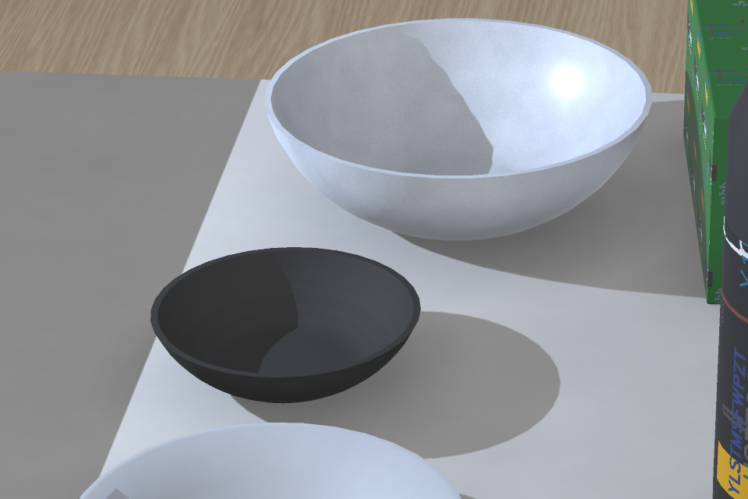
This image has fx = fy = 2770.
Pixel 421,142 appears at a camera distance of 4.4 ft.
From the camera's viewpoint, the farther of the bowl near 458,123 and pixel 261,358 is the bowl near 458,123.
The camera sees pixel 105,192 at a depth of 4.4 ft.
Along the camera's viewing axis, pixel 247,259 is 4.0 ft out.
Comparing pixel 104,6 and pixel 228,256, the more distant object is pixel 104,6.
From pixel 247,259 to the bowl near 458,123 it is 0.6 ft.
From the lens, pixel 569,174 is about 4.0 ft away.
The distance of pixel 105,192 from pixel 421,142 is about 0.5 ft.
